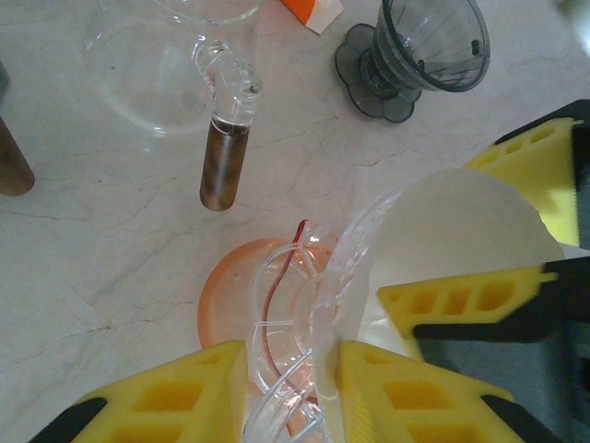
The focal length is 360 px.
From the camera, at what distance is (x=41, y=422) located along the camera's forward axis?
19.7 centimetres

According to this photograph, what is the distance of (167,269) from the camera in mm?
237

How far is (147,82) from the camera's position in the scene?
0.827 ft

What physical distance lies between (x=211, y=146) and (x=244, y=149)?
0.060ft

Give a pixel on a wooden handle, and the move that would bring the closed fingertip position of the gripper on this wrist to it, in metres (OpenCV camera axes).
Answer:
(224, 166), offset (-0.036, -0.065, 0.102)

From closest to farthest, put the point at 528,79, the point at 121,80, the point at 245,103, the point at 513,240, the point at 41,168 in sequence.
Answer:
1. the point at 513,240
2. the point at 245,103
3. the point at 41,168
4. the point at 121,80
5. the point at 528,79

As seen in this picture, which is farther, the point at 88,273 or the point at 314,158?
the point at 314,158

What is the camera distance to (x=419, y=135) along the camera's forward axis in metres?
0.355

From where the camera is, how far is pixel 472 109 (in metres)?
0.397

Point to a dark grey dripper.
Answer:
[415, 56]

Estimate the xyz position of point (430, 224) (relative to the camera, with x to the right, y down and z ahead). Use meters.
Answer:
(0.051, 0.001, 0.129)

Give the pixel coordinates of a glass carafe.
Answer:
(158, 65)

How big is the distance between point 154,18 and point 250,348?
9.69 inches

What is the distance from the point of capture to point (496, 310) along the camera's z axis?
0.092 metres

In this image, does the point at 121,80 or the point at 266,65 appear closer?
the point at 121,80

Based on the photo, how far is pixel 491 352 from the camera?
0.087 meters

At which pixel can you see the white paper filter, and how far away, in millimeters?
(462, 231), 131 millimeters

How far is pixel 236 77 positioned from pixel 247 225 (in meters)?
0.123

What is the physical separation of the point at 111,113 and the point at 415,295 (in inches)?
8.73

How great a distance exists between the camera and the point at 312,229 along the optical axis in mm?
286

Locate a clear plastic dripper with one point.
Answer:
(276, 296)

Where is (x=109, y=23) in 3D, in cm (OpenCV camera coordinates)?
(-12.5, -13.8, 24.8)
